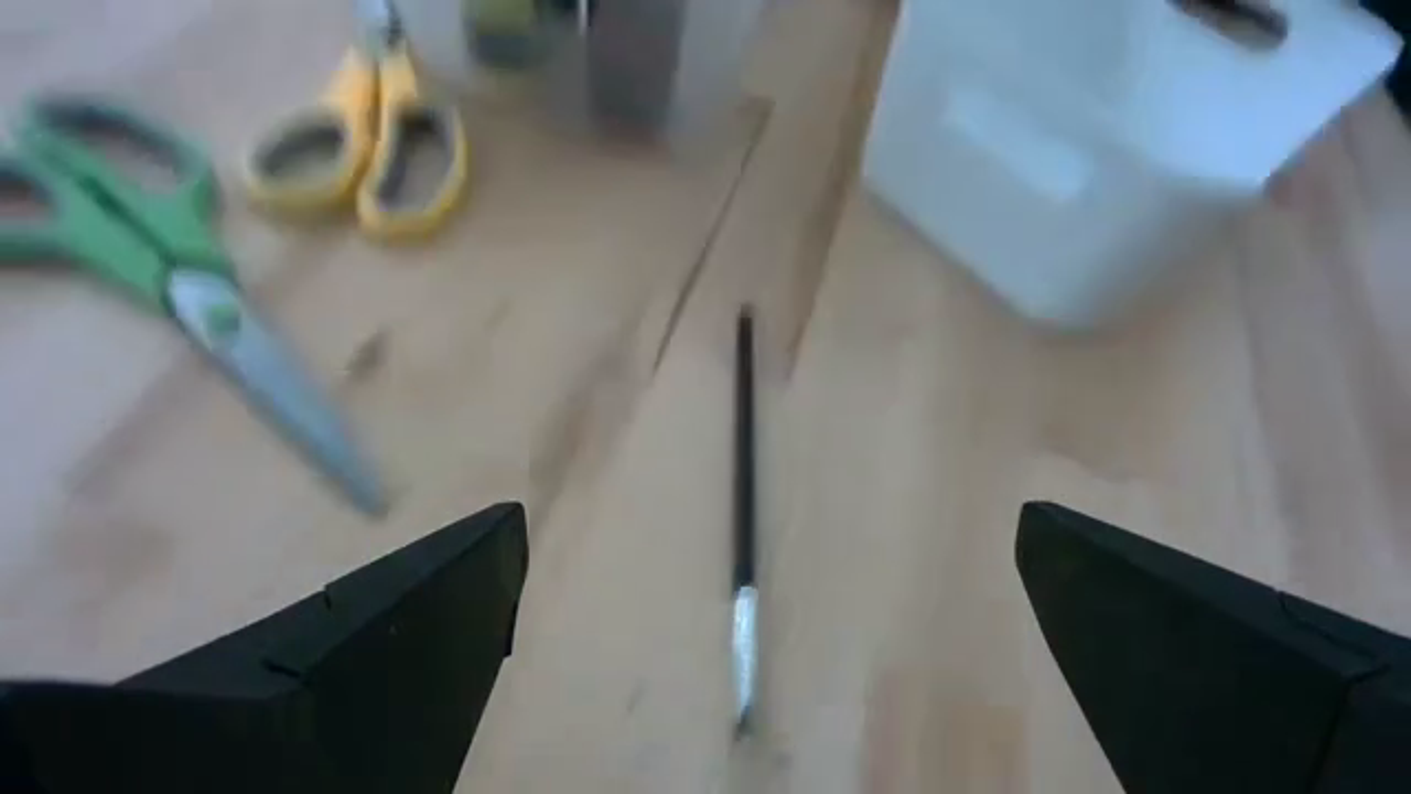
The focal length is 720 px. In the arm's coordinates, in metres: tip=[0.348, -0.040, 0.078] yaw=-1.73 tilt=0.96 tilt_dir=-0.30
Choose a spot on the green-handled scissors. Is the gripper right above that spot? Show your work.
Green-handled scissors: at (128, 230)
Where the gripper would land: (682, 683)
Offset right in the picture ≈ -0.182 m
Offset up in the picture ≈ 0.126 m
Picture right, in the arm's axes = (cos(yaw), sin(yaw)) = (cos(-1.73), sin(-1.73)) = (-0.159, -0.987)
Picture up, in the arm's axes = (-sin(yaw), cos(yaw)) = (0.987, -0.159)
Move = offset right × picture right + offset up × picture up = -0.182 × (-0.159, -0.987) + 0.126 × (0.987, -0.159) = (0.153, 0.160) m
New position = tip + move = (0.348, -0.040) + (0.153, 0.160) = (0.501, 0.120) m
Length of the move = √(0.153² + 0.160²) = 0.221 m
Lined up (within 0.02 m)? 0.221 ≥ 0.02, so no
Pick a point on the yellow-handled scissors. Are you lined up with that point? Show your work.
Yellow-handled scissors: at (349, 151)
Where the gripper would land: (682, 683)
Offset right in the picture ≈ -0.128 m
Offset up in the picture ≈ 0.175 m
Picture right, in the arm's axes = (cos(yaw), sin(yaw)) = (cos(-1.73), sin(-1.73)) = (-0.159, -0.987)
Picture up, in the arm's axes = (-sin(yaw), cos(yaw)) = (0.987, -0.159)
Move = offset right × picture right + offset up × picture up = -0.128 × (-0.159, -0.987) + 0.175 × (0.987, -0.159) = (0.193, 0.099) m
New position = tip + move = (0.348, -0.040) + (0.193, 0.099) = (0.541, 0.059) m
Length of the move = √(0.193² + 0.099²) = 0.217 m
Lined up (within 0.02 m)? 0.217 ≥ 0.02, so no
